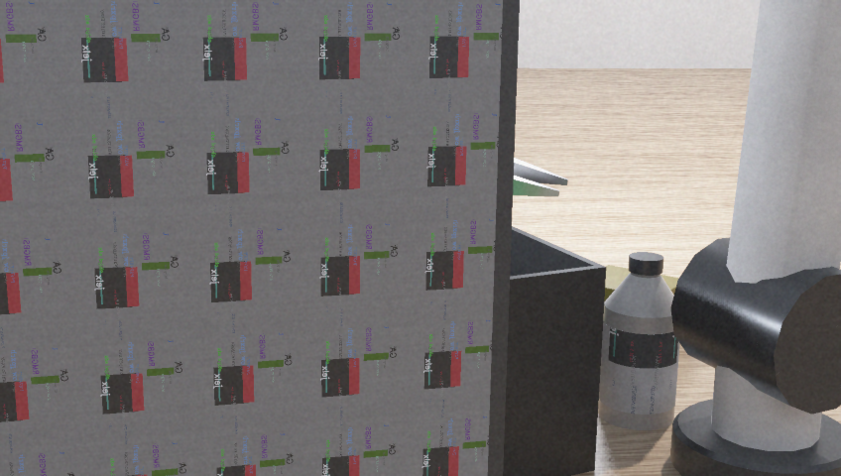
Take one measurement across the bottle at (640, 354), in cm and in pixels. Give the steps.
Physical span ≈ 15.5 cm
Opposite edges: (636, 429), (646, 252)
Span in pixels = √((646 − 636)² + (429 − 252)²) = 177 px
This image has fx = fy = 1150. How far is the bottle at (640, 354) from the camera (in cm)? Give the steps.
Distance = focal length × physical span ÷ span in pixels = 1150 × 15.5 ÷ 177 = 100.7 cm
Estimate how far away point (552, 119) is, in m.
2.784
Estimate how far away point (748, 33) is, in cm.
400.7
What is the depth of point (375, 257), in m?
0.583
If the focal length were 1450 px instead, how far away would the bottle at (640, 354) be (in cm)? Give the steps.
Distance = focal length × physical span ÷ span in pixels = 1450 × 15.5 ÷ 177 = 127.0 cm
